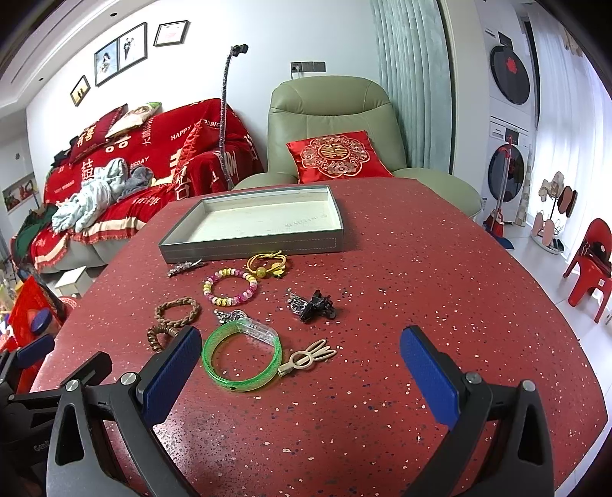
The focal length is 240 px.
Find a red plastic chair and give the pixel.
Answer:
(588,260)

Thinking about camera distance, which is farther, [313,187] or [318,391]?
[313,187]

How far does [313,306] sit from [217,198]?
384 millimetres

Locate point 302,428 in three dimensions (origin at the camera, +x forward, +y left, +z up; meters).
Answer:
(0.145, -0.002, -0.126)

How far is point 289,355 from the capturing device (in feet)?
0.669

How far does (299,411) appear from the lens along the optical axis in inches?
6.20

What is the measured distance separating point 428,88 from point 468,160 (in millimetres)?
447

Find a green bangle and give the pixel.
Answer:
(240, 355)

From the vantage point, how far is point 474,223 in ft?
1.255

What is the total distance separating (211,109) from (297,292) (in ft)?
5.249

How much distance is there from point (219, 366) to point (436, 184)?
922 millimetres

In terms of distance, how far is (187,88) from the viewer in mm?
1336

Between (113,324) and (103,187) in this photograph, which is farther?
(103,187)

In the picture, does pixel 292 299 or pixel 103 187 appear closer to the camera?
pixel 292 299

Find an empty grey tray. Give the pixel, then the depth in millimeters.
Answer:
[253, 245], 327 millimeters

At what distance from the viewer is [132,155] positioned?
4.357 ft

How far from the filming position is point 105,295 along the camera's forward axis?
294 mm

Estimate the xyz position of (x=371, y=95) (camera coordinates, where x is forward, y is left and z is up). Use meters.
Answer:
(1.082, -0.420, 0.968)

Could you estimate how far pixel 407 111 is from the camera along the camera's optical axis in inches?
42.56

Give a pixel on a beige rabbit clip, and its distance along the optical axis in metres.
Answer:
(306, 358), 0.196 metres

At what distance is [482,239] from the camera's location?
330 millimetres
